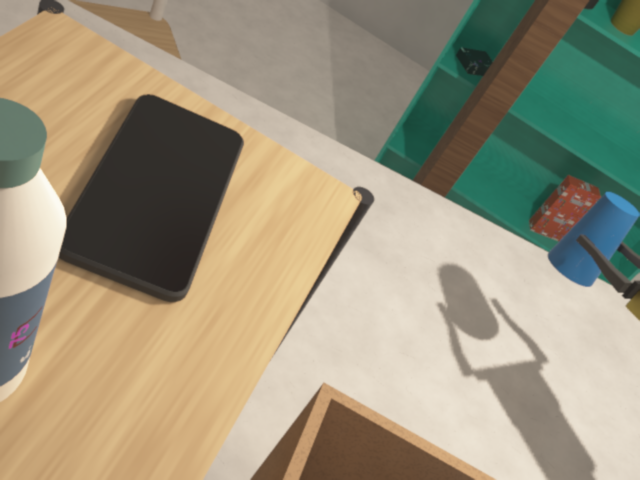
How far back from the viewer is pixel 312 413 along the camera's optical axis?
0.64 meters

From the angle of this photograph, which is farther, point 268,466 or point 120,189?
point 268,466

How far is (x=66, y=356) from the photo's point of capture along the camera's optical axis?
0.37m

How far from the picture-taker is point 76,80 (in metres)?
0.50

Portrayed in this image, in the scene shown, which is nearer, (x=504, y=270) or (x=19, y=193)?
(x=19, y=193)

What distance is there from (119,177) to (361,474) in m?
0.38

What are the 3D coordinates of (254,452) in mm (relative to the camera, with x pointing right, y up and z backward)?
(-70, -227, -845)

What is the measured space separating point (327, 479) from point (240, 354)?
35.5cm

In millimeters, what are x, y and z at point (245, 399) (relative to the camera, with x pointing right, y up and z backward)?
(-37, -79, -393)

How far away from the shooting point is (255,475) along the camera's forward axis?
0.76 metres

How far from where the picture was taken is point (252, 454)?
84.3 centimetres

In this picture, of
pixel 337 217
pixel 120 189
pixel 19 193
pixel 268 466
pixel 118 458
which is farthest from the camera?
pixel 268 466

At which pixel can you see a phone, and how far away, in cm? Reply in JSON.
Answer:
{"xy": [153, 199], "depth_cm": 44.5}

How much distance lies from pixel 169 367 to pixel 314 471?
37.3 centimetres

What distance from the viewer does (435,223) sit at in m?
1.24

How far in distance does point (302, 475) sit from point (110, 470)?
41.4 centimetres

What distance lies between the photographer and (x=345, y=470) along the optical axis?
70.6 centimetres

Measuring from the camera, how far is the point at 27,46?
0.50 meters
